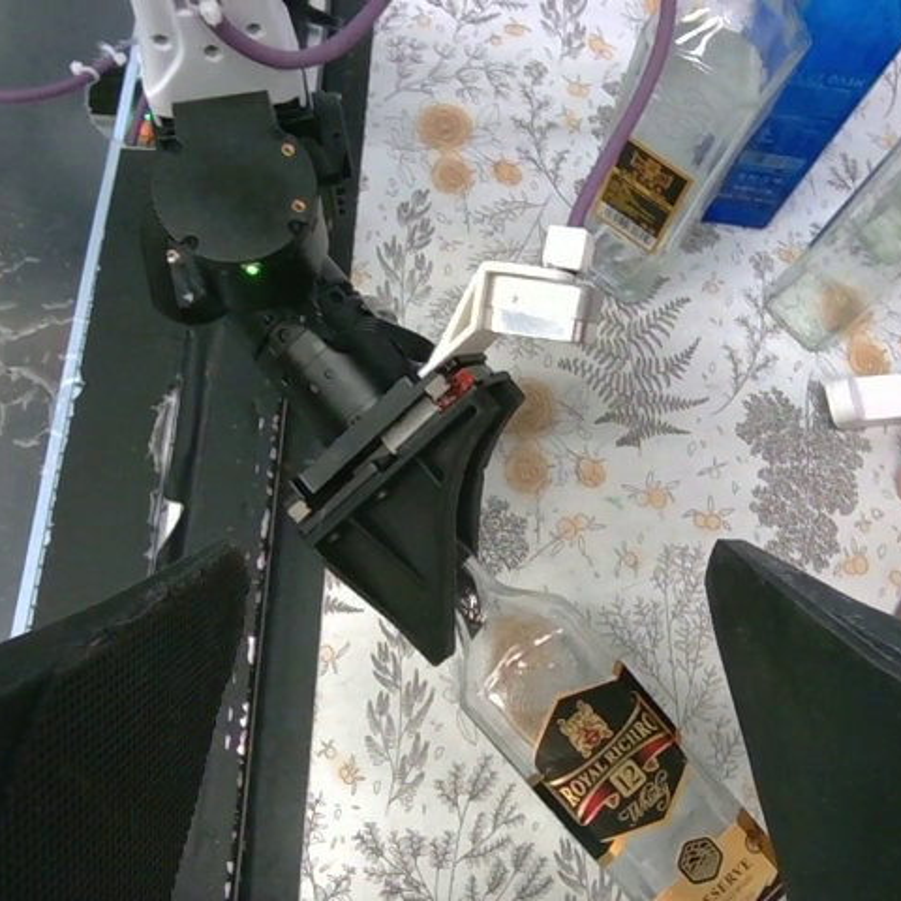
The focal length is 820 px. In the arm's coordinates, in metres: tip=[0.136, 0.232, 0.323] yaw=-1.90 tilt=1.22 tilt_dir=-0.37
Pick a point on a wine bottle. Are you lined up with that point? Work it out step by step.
Wine bottle: pixel (582, 733)
Going straight down, the gripper lands at: (423, 686)
Error right in the picture ≈ 0.062 m
Error up in the picture ≈ -0.027 m
Picture right, in the arm's axes = (cos(yaw), sin(yaw)) = (cos(-1.90), sin(-1.90)) = (-0.323, -0.946)
Picture up, in the arm's axes = (-sin(yaw), cos(yaw)) = (0.946, -0.323)
Move = error right × picture right + error up × picture up = 0.062 × (-0.323, -0.946) + (-0.027) × (0.946, -0.323) = (-0.046, -0.050) m
Goal = tip + move = (0.136, 0.232) + (-0.046, -0.050) = (0.090, 0.182) m
Distance to move = √((-0.046)² + (-0.050)²) = 0.068 m
Lined up (within 0.02 m)? 0.068 ≥ 0.02, so no
